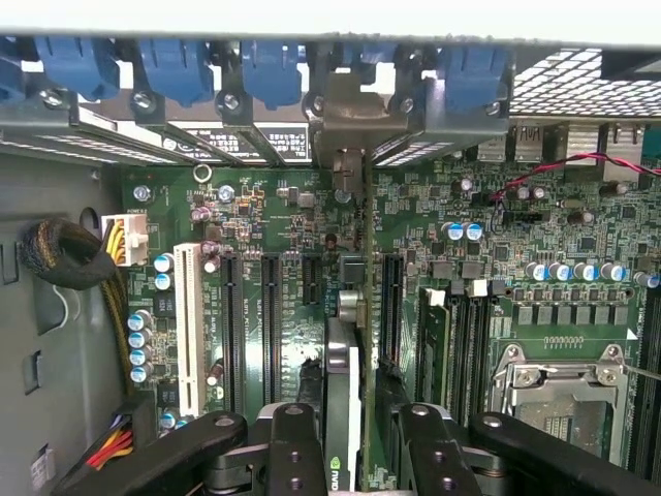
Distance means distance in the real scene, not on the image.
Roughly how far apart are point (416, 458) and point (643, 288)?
0.666 ft

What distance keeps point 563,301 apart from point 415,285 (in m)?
0.08

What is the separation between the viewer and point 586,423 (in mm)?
222

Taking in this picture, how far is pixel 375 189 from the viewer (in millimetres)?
205

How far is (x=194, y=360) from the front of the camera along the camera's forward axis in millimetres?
201

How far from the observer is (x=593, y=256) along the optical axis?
21.3cm

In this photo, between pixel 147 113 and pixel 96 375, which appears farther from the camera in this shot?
pixel 96 375

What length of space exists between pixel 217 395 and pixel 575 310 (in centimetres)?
19.4

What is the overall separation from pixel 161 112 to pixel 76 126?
0.02m

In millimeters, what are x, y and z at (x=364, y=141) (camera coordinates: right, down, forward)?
(10, -31, 113)

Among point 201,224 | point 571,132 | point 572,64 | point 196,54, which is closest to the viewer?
point 196,54

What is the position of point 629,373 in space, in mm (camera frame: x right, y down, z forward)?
(165, 66, 221)

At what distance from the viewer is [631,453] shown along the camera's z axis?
227 mm

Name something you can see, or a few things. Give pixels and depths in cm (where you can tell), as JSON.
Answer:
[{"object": "gpu", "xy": [351, 412]}, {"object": "green motherboard", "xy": [577, 259], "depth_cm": 21.3}]

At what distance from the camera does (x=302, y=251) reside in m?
0.21

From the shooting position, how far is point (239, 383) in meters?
0.21

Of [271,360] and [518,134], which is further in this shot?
[271,360]

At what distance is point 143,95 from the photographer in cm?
9.1
